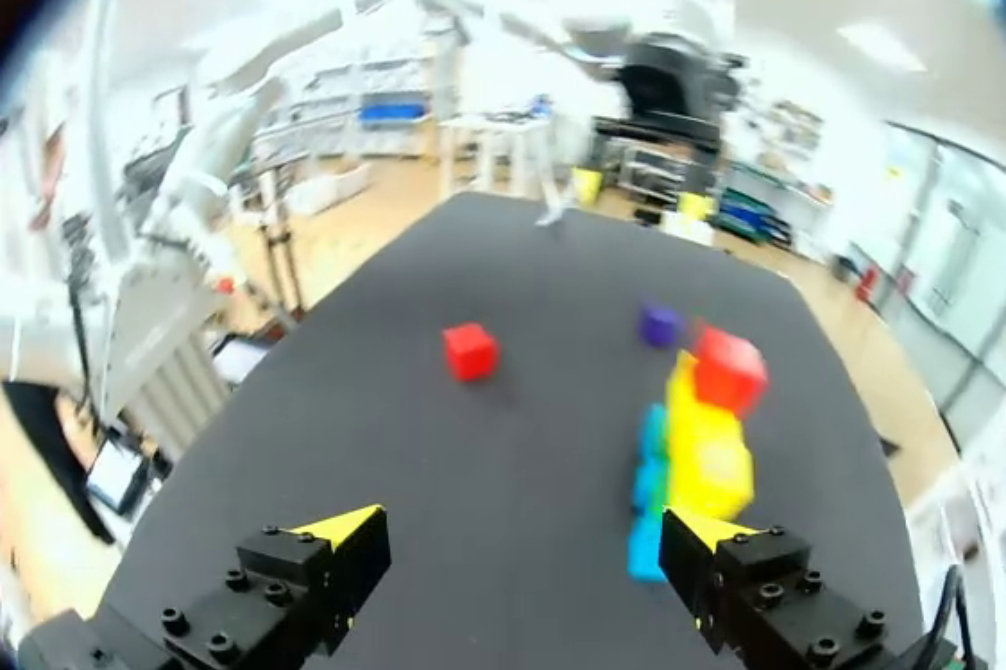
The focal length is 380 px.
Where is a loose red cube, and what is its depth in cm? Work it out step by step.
Location: (468, 350)
Opposite edges: (469, 322), (475, 379)
Apparent size = √((475 - 469)² + (379 - 322)²) = 57 px
Real size ≈ 4.6 cm
Distance = focal length · real size / apparent size = 380 · 4.6 / 57 = 30.7 cm
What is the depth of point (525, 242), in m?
0.504
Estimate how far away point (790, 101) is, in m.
2.671
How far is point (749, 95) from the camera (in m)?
2.819
